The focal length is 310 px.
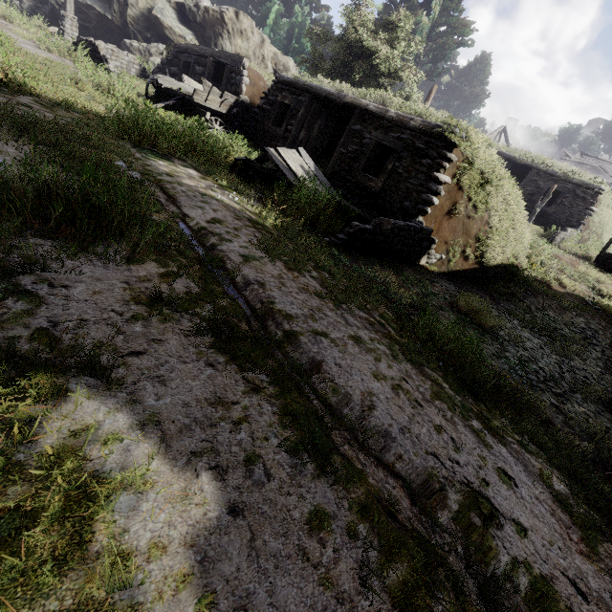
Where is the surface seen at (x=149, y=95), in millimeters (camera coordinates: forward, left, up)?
(11359, 5804, 7827)

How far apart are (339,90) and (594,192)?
1498 centimetres

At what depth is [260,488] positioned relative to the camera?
161 centimetres

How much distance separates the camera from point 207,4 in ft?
66.0

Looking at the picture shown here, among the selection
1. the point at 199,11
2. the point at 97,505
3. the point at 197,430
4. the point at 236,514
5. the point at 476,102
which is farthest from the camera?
the point at 476,102

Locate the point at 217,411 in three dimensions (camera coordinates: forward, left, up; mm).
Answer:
(1874, 542, -647)

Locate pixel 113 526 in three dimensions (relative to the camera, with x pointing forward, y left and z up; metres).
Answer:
(1.23, 0.78, -0.89)

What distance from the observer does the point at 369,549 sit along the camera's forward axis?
1.60 m

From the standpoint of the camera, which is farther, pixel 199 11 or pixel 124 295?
pixel 199 11

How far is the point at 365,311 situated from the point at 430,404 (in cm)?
142

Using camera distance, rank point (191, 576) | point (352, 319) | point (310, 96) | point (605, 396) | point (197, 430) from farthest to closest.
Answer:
point (310, 96) → point (605, 396) → point (352, 319) → point (197, 430) → point (191, 576)

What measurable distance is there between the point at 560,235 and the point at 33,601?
19.8 m

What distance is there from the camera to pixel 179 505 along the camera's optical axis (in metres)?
1.38

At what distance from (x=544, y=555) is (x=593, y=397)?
14.0ft

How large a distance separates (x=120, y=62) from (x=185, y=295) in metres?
18.2

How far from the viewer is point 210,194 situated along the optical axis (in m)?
5.11

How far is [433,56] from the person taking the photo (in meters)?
30.6

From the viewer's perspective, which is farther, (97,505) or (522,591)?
(522,591)

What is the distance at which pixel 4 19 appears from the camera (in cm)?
1141

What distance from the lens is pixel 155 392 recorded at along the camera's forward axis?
1.79 metres

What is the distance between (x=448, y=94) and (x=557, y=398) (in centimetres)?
5920

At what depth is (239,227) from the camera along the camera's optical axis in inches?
177

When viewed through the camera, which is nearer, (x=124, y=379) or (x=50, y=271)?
(x=124, y=379)
